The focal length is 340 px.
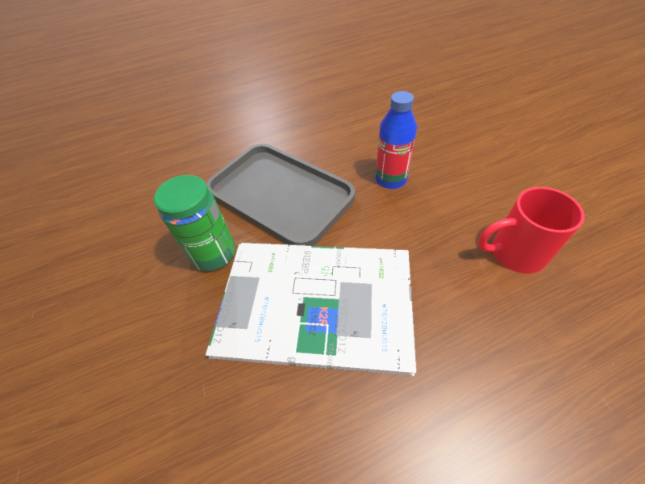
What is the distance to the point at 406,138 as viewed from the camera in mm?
482

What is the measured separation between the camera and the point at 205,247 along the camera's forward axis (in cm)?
43.6

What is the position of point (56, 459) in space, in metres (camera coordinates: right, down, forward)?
(-0.277, 0.227, 0.353)

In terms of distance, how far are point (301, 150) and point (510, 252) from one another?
391 millimetres

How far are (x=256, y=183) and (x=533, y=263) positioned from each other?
0.43 m

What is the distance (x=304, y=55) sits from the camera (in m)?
0.86

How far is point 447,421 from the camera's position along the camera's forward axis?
35.3cm

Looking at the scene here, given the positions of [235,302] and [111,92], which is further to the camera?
[111,92]

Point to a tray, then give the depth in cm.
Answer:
(282, 194), 56.2 cm

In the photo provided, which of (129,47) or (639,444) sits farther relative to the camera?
(129,47)

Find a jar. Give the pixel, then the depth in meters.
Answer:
[195,222], 0.398 meters

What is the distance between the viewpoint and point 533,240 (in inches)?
15.87

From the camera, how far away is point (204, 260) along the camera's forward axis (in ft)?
1.49

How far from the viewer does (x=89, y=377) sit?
0.40 m

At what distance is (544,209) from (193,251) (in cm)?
46.2

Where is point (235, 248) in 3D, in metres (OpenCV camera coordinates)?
(-0.128, 0.010, 0.495)

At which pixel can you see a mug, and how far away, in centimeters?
[531,239], 40.3 centimeters

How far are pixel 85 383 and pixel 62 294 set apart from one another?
146mm

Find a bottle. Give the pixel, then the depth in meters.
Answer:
(396,142), 0.486 meters

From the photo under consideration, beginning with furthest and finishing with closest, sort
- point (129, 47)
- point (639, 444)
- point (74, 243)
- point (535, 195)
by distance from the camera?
1. point (129, 47)
2. point (74, 243)
3. point (535, 195)
4. point (639, 444)

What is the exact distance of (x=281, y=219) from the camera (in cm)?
53.0
